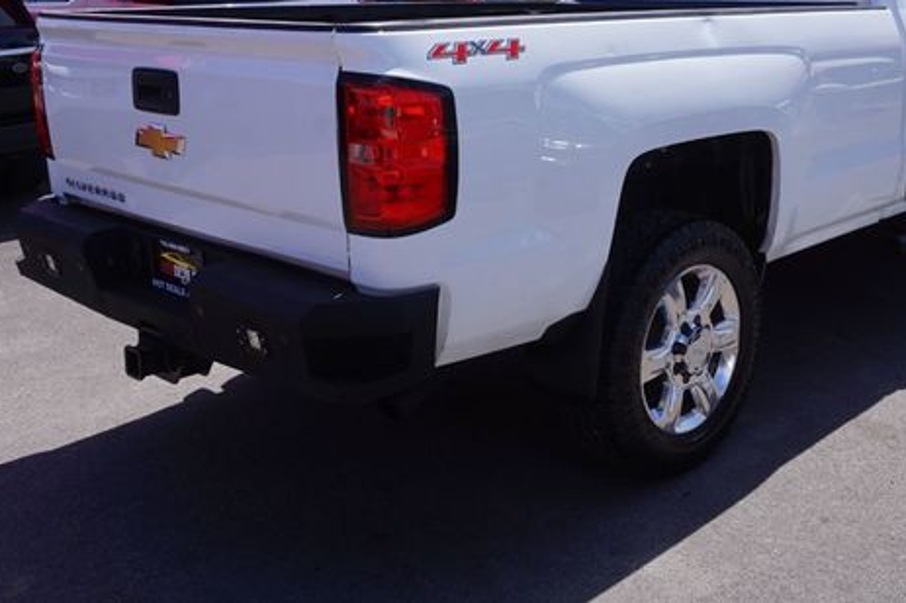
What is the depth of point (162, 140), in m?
3.014
